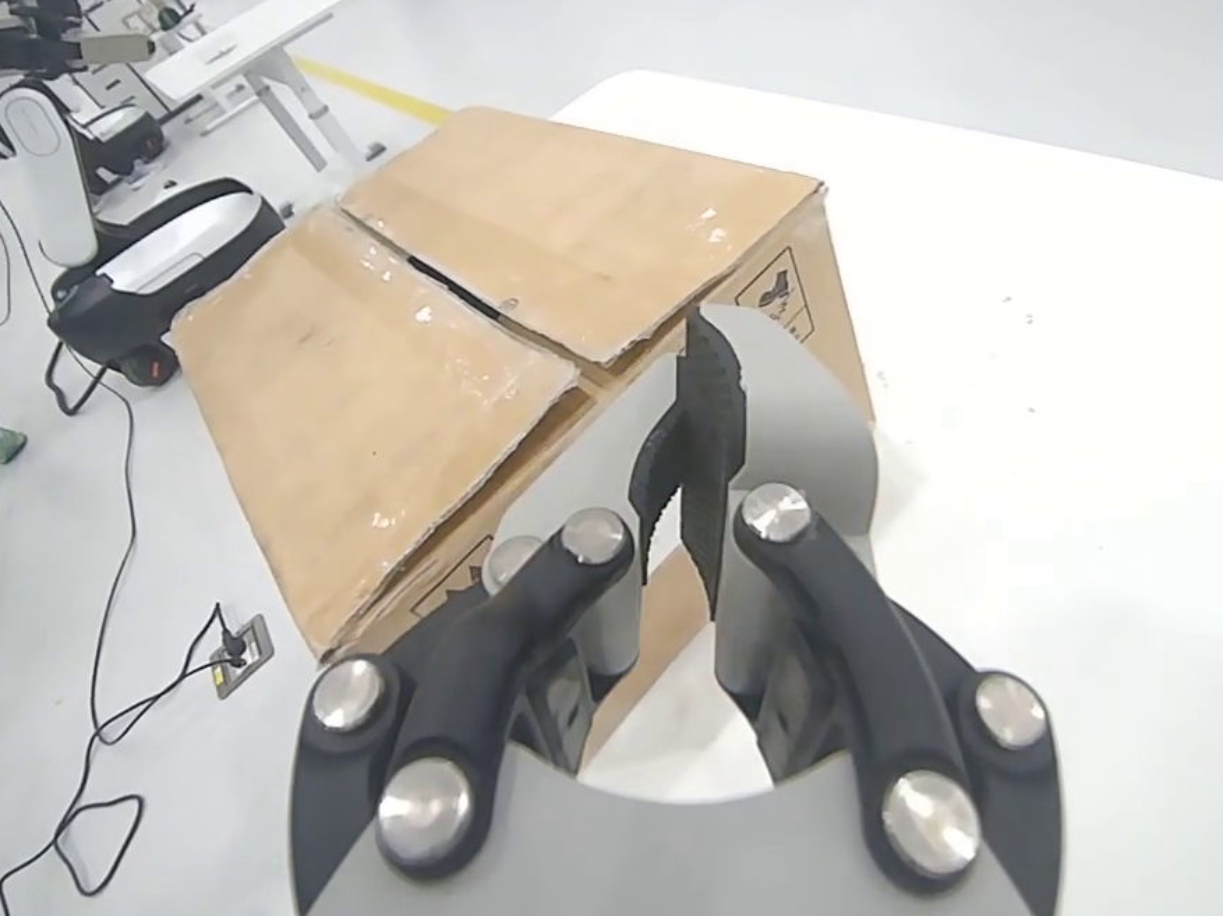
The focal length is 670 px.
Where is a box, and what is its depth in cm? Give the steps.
Pixel: (386, 377)
Opposite edges: (229, 474), (820, 184)
Span in the image = sqrt((820 - 229)**2 + (474 - 184)**2) = 658 px
Actual span ~ 26.2 cm
Distance = focal length * actual span / span in the image = 670 * 26.2 / 658 = 26.7 cm
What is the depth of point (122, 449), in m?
1.810
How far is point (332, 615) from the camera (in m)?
0.204
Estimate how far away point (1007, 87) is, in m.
1.598
